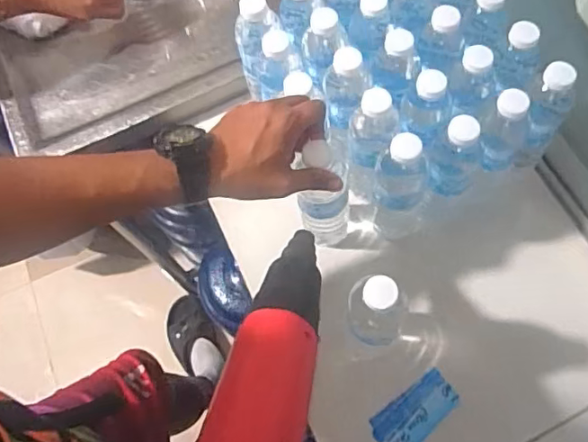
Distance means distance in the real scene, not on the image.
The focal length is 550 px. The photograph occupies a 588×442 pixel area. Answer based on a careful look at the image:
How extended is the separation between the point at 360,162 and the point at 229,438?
363mm

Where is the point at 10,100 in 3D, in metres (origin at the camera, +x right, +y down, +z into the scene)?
(-0.404, -0.173, 0.807)

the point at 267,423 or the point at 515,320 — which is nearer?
the point at 267,423

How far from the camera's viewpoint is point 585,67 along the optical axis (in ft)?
2.025

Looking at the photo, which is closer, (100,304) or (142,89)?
(142,89)

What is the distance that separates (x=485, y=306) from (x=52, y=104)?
661 millimetres

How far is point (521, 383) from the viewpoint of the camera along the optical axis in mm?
659

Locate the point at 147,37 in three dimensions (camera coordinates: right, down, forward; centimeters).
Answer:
(-22.6, -28.4, 85.4)

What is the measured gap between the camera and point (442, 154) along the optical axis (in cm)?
61.2

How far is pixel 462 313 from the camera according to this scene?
69.4cm

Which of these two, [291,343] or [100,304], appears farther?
[100,304]

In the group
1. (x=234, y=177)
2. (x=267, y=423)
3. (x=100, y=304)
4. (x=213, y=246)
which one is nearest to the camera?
(x=267, y=423)

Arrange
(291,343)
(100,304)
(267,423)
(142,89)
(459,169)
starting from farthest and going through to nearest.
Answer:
(100,304) → (142,89) → (459,169) → (291,343) → (267,423)

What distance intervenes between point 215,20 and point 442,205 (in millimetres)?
441

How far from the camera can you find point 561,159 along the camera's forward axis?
70.6 centimetres

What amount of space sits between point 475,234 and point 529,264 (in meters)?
0.079

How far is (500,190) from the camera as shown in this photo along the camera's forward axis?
28.76 inches

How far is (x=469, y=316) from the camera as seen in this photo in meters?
0.692

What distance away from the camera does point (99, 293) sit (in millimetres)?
1711

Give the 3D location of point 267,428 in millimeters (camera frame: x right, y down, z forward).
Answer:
(-18, 148, 406)

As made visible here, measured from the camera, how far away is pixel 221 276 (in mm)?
1252

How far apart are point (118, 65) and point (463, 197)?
0.539 meters

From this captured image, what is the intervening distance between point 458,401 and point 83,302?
4.341 ft
